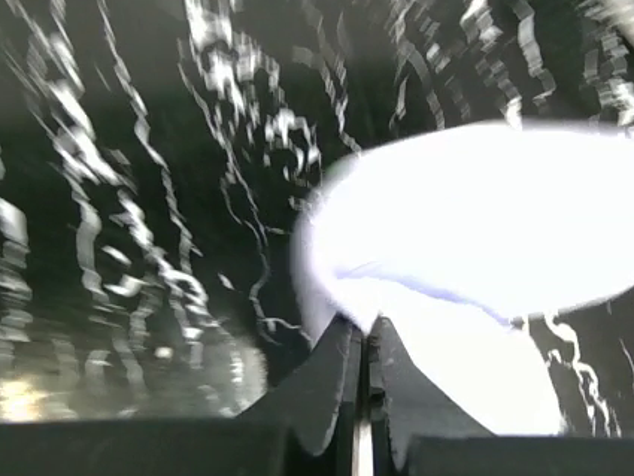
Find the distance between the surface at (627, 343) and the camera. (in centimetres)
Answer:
It's 47.7 centimetres away.
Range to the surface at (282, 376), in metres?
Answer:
That's 0.398 metres.
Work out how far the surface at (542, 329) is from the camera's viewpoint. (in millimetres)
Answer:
Depth: 455 millimetres.
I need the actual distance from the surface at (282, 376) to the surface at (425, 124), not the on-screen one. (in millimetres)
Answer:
Approximately 216 millimetres.
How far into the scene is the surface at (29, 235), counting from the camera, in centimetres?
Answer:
I'd say 36.7 centimetres.
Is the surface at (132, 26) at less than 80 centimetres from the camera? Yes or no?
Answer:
Yes.
